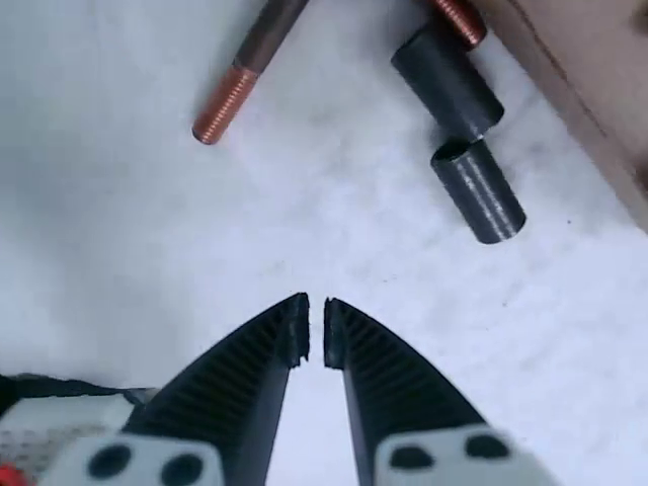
So how far away from us is the point at (x=240, y=105) in this picture? Tell me briefly.
Answer: Somewhere near 150 millimeters.
which is nearer, the point at (x=176, y=242) or the point at (x=361, y=379)
Tell me briefly.
Answer: The point at (x=361, y=379) is the nearer one.
Would you say the point at (x=603, y=296) sits under 400 millimeters away from the camera?
Answer: Yes.
Find the distance between the point at (x=176, y=242) and the point at (x=106, y=443). Tell me briefly.
Answer: About 104 millimeters.
please estimate depth for the point at (x=106, y=443)
Tell me briefly.
Answer: The depth is 75 millimeters.
Can you tell how far the point at (x=86, y=130) is from the camera? Tell me briefly.
Answer: Its depth is about 155 millimeters.
How much distance separates the camera from the point at (x=343, y=256)? Tell me briefly.
Answer: 173 millimeters.
